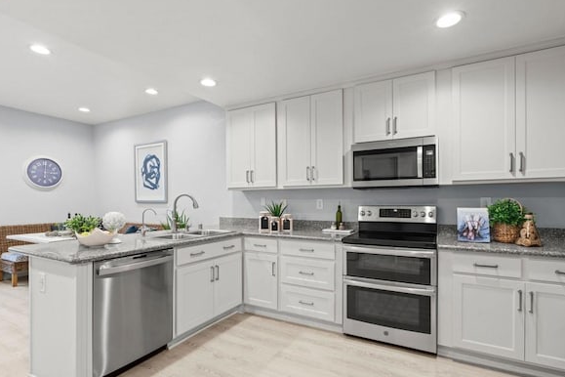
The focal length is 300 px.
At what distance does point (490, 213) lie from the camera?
7.78ft

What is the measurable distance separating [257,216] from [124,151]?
3017 mm

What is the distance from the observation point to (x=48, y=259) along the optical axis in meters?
2.01

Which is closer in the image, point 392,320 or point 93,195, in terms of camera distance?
point 392,320

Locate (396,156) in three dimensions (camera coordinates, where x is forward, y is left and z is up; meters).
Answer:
(2.71, -1.05, 0.29)

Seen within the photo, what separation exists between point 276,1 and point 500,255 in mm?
2278

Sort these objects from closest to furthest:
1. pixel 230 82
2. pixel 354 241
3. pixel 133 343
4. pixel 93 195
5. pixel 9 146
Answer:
pixel 133 343 → pixel 354 241 → pixel 230 82 → pixel 9 146 → pixel 93 195

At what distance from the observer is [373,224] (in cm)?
304

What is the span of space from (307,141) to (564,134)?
2096mm

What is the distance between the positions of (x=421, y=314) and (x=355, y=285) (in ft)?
1.80

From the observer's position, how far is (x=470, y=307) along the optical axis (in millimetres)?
2173

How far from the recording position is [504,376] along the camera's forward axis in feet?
6.71

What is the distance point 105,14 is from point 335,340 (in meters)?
3.01

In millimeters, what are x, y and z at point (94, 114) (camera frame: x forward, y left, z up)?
(5179, 3174, 1241)

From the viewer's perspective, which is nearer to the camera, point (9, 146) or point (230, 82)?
point (230, 82)

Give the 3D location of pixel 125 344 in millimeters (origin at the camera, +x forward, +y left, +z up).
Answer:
(2121, 1104, -1098)

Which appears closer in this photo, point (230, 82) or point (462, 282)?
point (462, 282)

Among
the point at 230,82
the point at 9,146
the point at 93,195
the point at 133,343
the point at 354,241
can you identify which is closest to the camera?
the point at 133,343

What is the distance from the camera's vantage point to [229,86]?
317 centimetres

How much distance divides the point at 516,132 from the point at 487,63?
600mm

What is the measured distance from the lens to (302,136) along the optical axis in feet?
10.7

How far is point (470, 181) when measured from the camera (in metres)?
2.45

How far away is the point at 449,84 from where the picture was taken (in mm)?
2542
